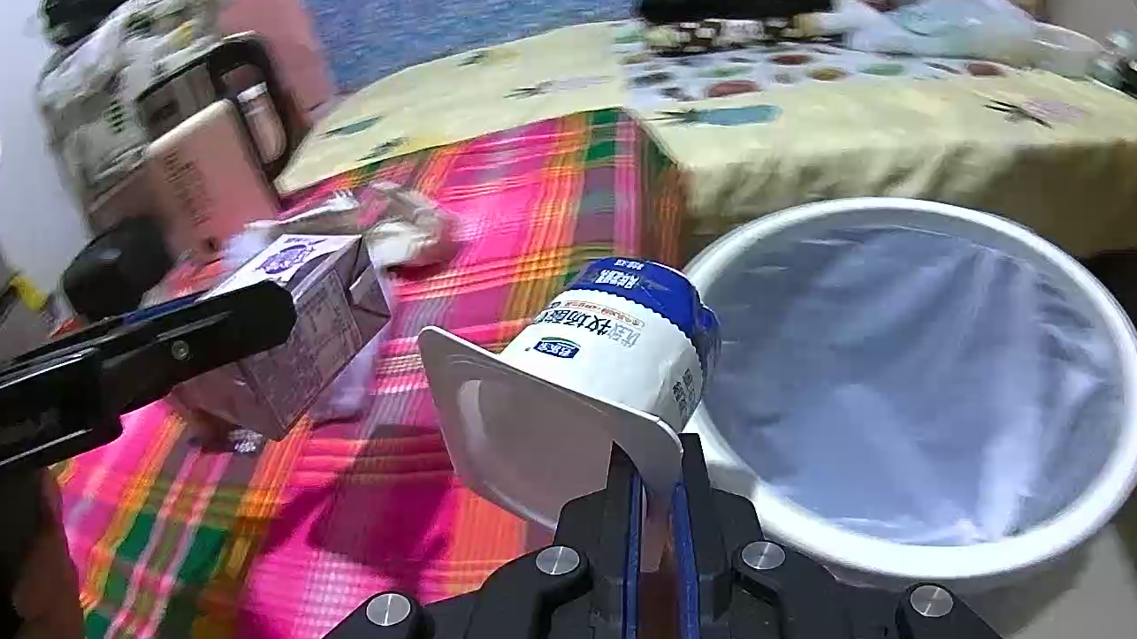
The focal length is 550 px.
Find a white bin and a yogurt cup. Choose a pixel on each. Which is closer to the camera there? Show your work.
White bin: pixel (1102, 466), depth ≈ 16.1 cm
Yogurt cup: pixel (610, 364), depth ≈ 11.6 cm
Compare the depths: 11.6 < 16.1
Closer: yogurt cup
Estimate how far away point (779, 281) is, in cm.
31.8
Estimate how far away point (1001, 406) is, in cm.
29.2
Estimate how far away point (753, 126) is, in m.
0.653
